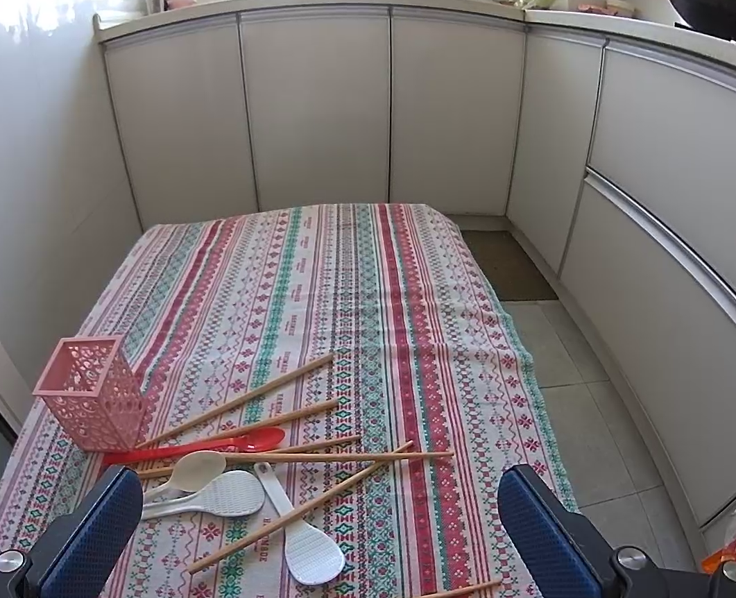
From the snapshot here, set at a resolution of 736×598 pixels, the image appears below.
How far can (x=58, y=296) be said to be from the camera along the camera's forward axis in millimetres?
764

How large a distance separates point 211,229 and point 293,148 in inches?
20.91

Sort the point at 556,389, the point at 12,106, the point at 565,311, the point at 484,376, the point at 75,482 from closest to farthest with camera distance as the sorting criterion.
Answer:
the point at 75,482
the point at 484,376
the point at 12,106
the point at 556,389
the point at 565,311

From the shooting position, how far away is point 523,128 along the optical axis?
1173 millimetres

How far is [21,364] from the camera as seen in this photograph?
1.995 ft

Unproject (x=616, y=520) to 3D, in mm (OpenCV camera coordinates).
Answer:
(479, 390, 618)

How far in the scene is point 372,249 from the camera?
0.695m

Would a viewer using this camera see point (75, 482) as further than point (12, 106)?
No

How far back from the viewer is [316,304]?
580 millimetres

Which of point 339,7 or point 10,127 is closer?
point 10,127

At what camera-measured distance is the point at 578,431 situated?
0.790m

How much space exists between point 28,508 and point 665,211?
1.041 m

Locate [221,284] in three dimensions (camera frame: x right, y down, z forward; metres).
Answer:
(-0.217, -0.024, 0.612)

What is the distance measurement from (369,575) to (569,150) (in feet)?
3.383

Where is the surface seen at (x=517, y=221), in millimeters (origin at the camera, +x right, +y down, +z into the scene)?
(484, -255, 1305)

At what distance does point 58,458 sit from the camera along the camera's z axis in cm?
34.4

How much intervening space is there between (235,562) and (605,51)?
108.3 centimetres

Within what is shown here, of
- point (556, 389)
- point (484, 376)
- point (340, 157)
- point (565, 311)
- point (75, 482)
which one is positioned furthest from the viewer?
point (340, 157)

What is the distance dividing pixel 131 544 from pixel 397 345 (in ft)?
1.189

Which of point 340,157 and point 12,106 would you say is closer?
point 12,106

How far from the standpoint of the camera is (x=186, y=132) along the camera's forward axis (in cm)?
109.9

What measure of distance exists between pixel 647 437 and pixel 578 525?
34.44 inches

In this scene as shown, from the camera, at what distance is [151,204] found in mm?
1217
